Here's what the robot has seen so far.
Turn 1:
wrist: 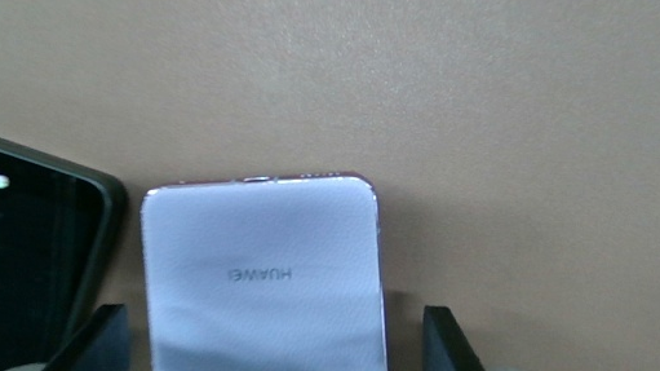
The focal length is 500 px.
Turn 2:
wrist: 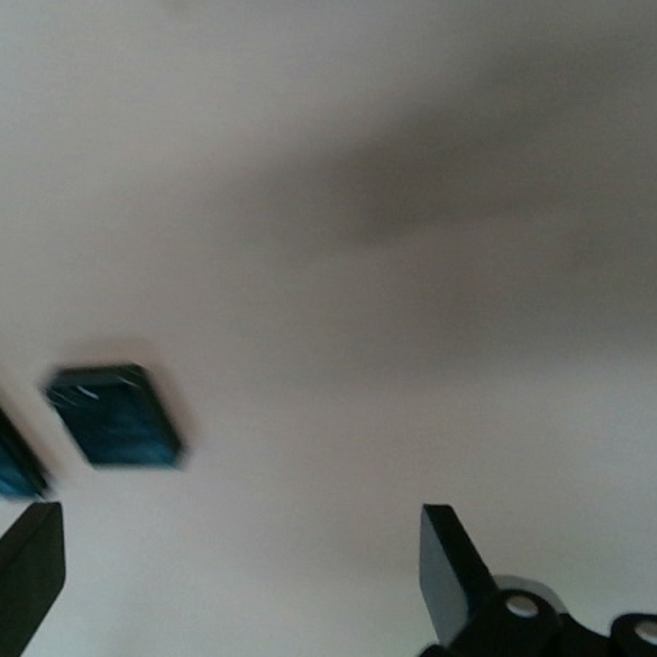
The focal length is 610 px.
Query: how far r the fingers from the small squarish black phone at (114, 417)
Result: Around 238 mm, I'd say.
